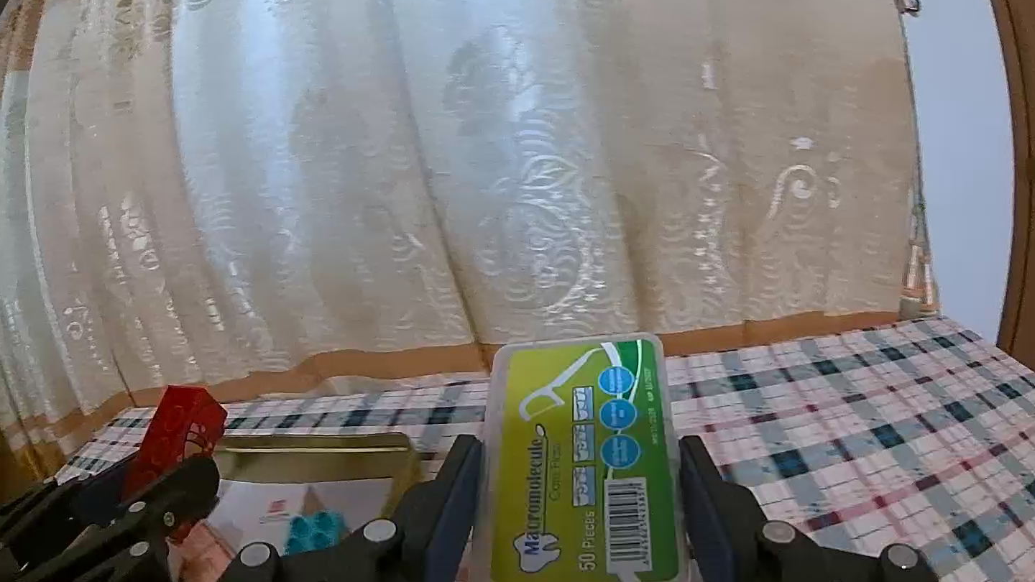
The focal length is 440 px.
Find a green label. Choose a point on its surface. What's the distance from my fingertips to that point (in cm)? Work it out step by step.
Where the fingertips would meet: pixel (579, 452), depth ≈ 12.9 cm
Green label: pixel (584, 489), depth ≈ 10.0 cm
Forward = object depth - fingertip depth = 10.0 - 12.9 = -2.9 cm
Right of the fingertips ≈ 0.1 cm
Down from the fingertips ≈ 0.1 cm
Total distance = sqrt(forward^2 + right^2 + down^2) = sqrt((-2.9)^2 + 0.1^2 + 0.1^2) = 2.9 cm
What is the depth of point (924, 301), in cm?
41.1
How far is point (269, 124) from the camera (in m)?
0.33
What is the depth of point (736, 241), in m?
0.36
